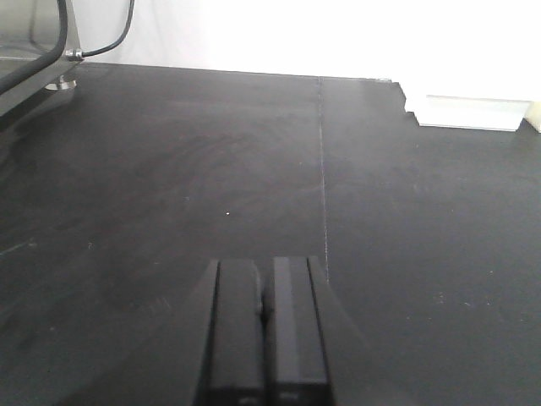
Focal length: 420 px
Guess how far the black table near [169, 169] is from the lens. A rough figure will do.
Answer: Approximately 47 centimetres.
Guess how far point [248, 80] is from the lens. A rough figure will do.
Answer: Approximately 73 centimetres.
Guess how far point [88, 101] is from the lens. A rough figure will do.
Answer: Approximately 63 centimetres.
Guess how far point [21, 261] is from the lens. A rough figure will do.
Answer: Approximately 34 centimetres.
